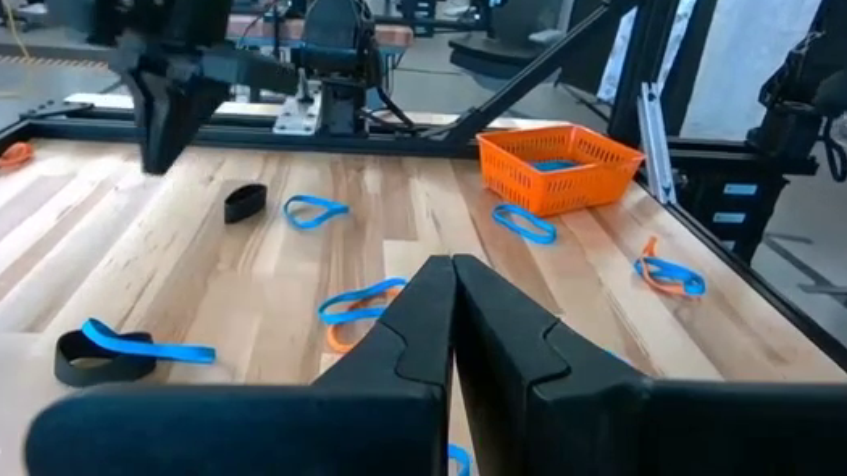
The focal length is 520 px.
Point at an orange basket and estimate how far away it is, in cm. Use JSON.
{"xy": [550, 192], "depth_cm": 51.1}
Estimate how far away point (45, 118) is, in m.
0.619
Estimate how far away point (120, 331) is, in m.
0.336
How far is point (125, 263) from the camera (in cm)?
40.4
